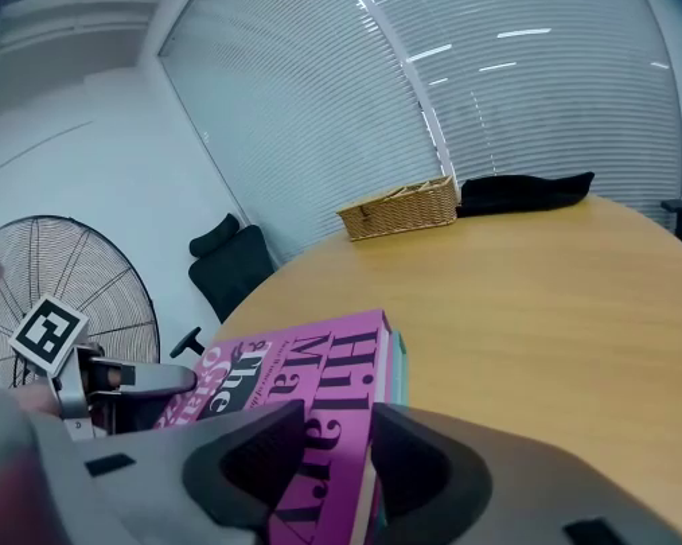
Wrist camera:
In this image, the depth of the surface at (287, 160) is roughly 883 mm.
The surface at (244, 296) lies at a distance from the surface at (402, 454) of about 1181 mm.
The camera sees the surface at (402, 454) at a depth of 60 mm.
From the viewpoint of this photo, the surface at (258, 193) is 1040 mm away.
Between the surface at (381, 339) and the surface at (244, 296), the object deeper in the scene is the surface at (244, 296).
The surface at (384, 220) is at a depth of 500 mm.
